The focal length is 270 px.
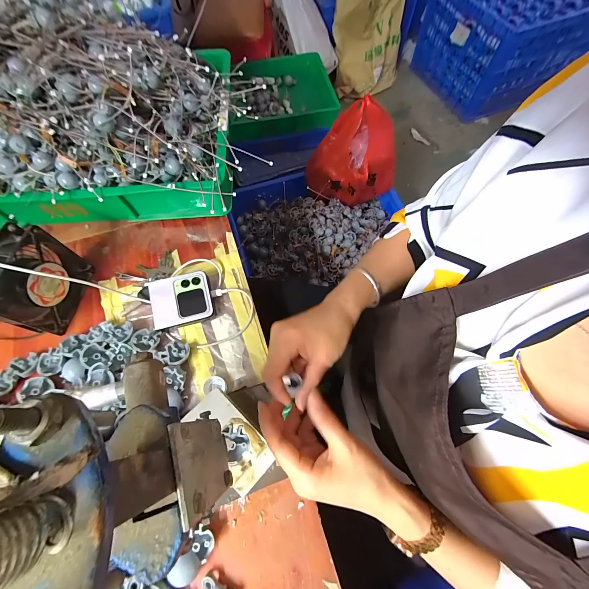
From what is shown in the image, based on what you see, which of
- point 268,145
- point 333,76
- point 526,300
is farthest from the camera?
point 333,76

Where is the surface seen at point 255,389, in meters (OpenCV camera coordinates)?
(-0.050, 0.124, 0.352)

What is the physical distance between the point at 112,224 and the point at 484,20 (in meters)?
2.663

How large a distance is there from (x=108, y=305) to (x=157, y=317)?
0.108 m

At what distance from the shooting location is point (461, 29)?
1.885m

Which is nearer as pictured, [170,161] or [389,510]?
[389,510]

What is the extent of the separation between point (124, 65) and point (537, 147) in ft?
1.930

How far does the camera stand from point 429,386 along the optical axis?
217mm

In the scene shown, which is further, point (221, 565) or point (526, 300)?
point (221, 565)

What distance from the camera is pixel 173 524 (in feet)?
0.445

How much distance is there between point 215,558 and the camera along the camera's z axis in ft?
1.019

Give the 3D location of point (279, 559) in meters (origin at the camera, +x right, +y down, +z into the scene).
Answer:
(-0.017, 0.306, 0.311)

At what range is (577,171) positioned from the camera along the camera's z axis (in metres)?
0.180

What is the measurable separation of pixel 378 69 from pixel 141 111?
2.062 m

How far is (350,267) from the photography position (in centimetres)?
86.7

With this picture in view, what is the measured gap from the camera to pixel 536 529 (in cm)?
18.1

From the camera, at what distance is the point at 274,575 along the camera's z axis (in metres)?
0.305

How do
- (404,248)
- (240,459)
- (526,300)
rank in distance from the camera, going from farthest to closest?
(404,248)
(240,459)
(526,300)

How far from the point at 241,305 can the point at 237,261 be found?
3.23 inches

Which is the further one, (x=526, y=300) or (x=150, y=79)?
(x=150, y=79)

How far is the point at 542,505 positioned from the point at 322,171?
36.87 inches

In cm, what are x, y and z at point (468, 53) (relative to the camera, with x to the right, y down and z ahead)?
(120.4, -166.8, 192.6)

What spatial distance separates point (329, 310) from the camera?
0.299 metres
